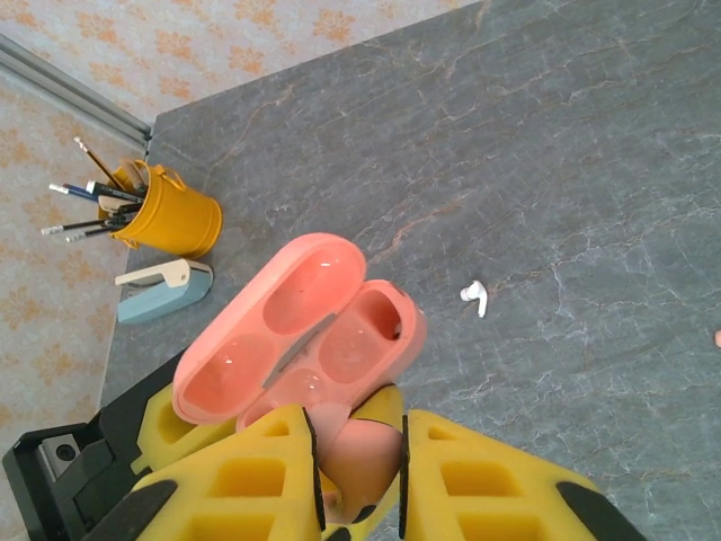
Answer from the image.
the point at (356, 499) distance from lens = 9.0 centimeters
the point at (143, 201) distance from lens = 53.2 centimeters
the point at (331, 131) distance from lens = 54.9 centimeters
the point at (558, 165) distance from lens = 40.8 centimeters
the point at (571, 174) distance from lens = 39.9 centimeters
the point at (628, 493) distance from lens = 32.0 centimeters
